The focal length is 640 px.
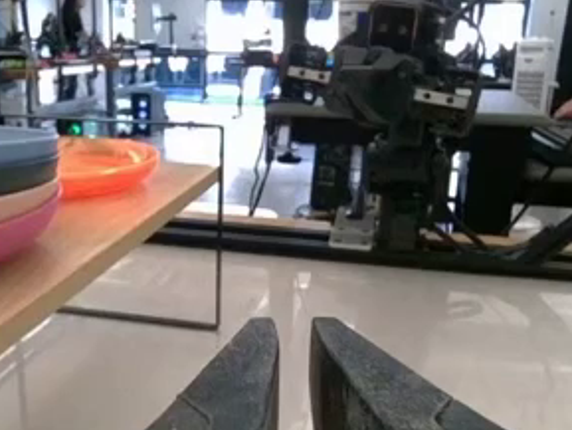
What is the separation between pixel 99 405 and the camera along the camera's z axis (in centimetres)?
43.6

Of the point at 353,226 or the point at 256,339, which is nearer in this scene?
the point at 256,339

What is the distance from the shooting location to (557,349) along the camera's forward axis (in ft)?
1.829

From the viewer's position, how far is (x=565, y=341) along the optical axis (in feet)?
1.890

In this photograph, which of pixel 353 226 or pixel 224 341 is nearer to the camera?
pixel 224 341

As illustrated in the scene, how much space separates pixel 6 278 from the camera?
267 millimetres

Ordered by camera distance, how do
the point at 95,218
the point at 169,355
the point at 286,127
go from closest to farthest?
the point at 95,218 → the point at 169,355 → the point at 286,127

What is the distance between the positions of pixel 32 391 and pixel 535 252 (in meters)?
0.553

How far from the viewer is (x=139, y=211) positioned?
1.272 feet

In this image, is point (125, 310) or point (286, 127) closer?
point (125, 310)

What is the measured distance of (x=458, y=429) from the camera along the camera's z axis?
0.067 meters

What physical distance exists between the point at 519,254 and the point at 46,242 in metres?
0.575

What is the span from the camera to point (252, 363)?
8.5 centimetres

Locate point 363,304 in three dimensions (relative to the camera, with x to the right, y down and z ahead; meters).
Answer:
(0.074, 0.088, 0.635)

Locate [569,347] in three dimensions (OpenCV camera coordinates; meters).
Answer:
(0.242, 0.114, 0.563)

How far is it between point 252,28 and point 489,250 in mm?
4299

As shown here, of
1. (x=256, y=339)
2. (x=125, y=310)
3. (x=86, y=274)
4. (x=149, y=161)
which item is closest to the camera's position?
(x=256, y=339)

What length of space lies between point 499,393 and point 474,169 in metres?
0.598

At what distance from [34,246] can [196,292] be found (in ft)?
1.120

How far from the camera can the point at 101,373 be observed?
47.9cm

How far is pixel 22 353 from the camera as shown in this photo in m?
0.504

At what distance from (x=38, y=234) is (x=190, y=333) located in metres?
0.277

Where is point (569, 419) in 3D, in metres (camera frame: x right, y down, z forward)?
(0.196, 0.142, 0.454)
